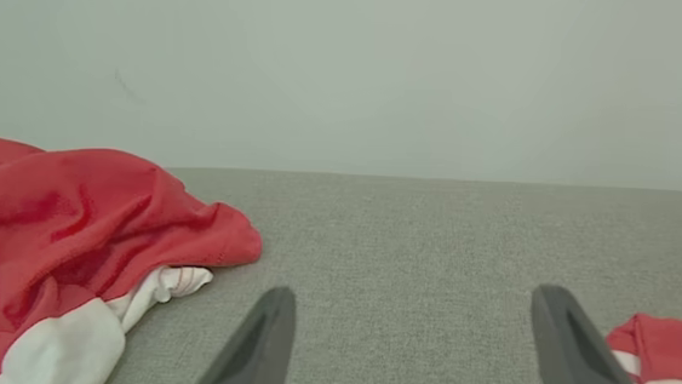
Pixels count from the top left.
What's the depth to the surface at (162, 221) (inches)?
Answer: 12.6 in
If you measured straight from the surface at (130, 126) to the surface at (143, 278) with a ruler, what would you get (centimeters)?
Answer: 39.3 cm
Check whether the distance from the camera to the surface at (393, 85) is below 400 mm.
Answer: Nope
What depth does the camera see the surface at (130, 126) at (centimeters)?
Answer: 64.7 cm
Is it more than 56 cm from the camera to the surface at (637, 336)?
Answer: Nope
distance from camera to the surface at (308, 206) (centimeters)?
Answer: 39.3 cm
